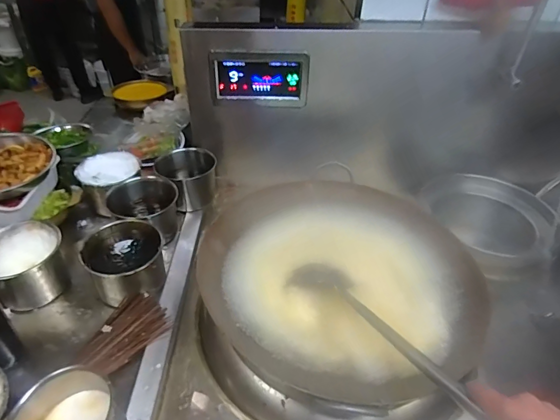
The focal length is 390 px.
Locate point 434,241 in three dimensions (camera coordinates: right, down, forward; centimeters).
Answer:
(29.8, 6.1, 77.3)

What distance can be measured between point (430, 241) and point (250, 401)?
445 mm

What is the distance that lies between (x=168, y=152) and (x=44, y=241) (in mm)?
363

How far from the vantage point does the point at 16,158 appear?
0.840 meters

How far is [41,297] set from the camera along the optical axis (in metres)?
0.727

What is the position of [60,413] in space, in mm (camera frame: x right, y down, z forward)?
(-313, 290, 534)

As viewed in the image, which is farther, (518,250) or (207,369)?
(518,250)

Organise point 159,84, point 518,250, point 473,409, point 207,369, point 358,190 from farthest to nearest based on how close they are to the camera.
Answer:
1. point 159,84
2. point 518,250
3. point 358,190
4. point 207,369
5. point 473,409

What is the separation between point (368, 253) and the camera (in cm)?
77.5

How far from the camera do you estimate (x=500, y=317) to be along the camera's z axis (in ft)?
2.868

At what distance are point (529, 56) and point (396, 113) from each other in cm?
40.4

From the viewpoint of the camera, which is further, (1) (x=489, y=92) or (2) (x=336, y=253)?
(1) (x=489, y=92)

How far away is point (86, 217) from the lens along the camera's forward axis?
0.938m

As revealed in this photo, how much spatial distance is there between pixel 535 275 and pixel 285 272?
0.543 meters

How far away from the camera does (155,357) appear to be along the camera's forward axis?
0.649 metres

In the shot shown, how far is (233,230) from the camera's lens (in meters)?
0.760

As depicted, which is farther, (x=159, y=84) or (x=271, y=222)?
(x=159, y=84)

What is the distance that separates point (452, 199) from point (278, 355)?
73.7 centimetres

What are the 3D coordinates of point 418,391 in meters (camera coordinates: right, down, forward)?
(0.202, 0.267, 0.584)

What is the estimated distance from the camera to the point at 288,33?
33.51 inches

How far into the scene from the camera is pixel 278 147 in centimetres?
115.7

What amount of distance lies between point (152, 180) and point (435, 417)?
0.693m

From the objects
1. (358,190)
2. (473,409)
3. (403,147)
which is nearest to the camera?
(473,409)
